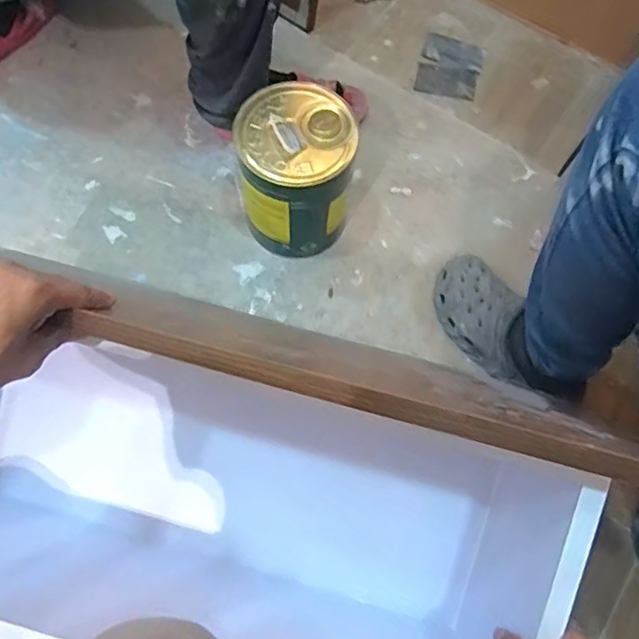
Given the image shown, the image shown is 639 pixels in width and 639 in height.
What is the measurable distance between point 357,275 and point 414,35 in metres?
0.52

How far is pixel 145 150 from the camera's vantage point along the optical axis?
954 mm

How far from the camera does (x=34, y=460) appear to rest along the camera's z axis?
713 mm

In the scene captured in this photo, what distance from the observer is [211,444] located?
69.1 centimetres

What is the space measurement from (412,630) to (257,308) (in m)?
0.48

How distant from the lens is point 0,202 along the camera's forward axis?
89.8cm

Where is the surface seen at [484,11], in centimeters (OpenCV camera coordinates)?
(32.3, -60.3, 105.5)

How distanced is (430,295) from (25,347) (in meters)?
0.61

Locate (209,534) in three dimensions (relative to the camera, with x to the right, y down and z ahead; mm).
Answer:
(-145, 284, 709)

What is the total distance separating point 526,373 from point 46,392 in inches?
25.02

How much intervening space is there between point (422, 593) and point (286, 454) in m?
0.24

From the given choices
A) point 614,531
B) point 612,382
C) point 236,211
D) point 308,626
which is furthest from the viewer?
point 236,211

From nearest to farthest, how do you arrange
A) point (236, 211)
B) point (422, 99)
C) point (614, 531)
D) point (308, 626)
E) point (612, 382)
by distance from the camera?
point (308, 626)
point (614, 531)
point (612, 382)
point (236, 211)
point (422, 99)

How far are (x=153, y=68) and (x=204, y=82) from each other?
0.23 meters

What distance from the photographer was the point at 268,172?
2.274ft

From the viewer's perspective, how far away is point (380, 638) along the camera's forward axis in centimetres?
62.1

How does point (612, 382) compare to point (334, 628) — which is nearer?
point (334, 628)

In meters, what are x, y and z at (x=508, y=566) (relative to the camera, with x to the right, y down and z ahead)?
(0.218, 0.286, 0.624)

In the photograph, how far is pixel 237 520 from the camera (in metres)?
0.70

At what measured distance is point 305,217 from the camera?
827 mm

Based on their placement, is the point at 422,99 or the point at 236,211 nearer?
the point at 236,211

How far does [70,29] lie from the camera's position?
3.420 ft

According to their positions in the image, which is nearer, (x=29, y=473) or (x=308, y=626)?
(x=308, y=626)
